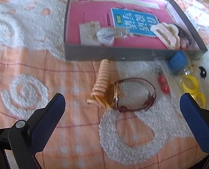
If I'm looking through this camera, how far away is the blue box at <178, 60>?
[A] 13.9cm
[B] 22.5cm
[B] 22.5cm
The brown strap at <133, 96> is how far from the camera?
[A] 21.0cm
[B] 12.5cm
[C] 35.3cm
[A] 21.0cm
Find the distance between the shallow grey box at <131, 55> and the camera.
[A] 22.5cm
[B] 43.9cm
[A] 22.5cm
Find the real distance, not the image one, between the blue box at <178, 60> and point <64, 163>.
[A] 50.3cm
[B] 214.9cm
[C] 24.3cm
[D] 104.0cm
[C] 24.3cm
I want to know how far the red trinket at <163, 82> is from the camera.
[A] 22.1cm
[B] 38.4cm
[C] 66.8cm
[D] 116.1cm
[A] 22.1cm
